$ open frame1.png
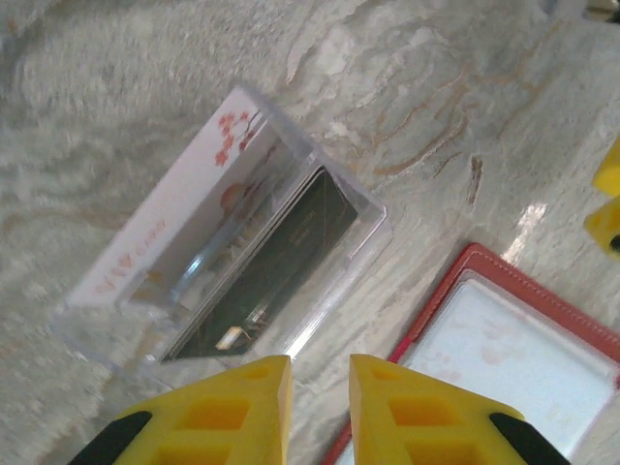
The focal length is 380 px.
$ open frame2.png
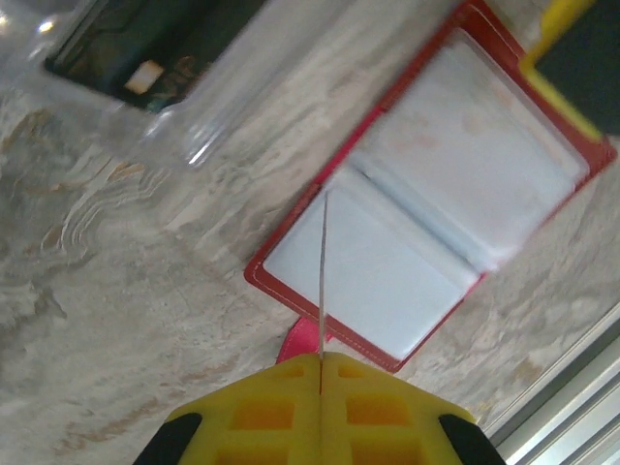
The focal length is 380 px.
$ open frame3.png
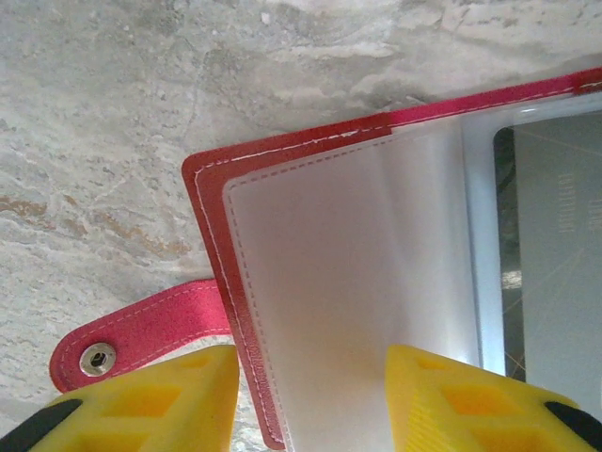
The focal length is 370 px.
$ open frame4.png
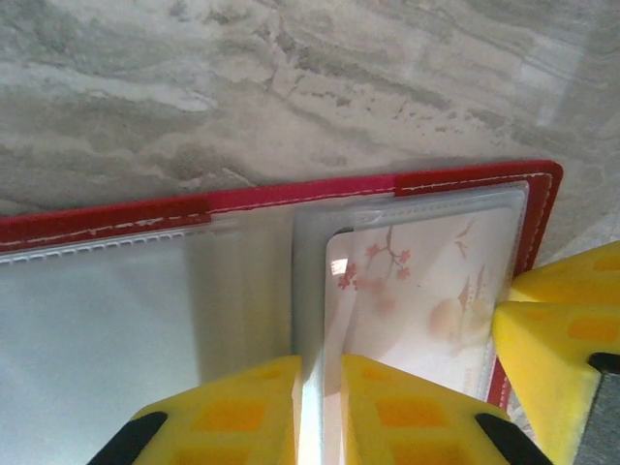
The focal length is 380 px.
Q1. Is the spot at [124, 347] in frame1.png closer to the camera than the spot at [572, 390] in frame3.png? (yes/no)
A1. No

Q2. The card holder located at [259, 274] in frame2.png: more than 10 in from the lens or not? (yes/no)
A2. No

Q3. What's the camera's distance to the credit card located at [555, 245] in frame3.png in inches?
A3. Around 3.5 in

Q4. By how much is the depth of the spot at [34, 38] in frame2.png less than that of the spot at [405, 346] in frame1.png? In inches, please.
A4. 1.6 in

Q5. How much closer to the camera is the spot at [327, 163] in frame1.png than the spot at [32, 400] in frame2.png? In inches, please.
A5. 2.8 in

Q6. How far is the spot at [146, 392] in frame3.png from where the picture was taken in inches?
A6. Around 2.8 in

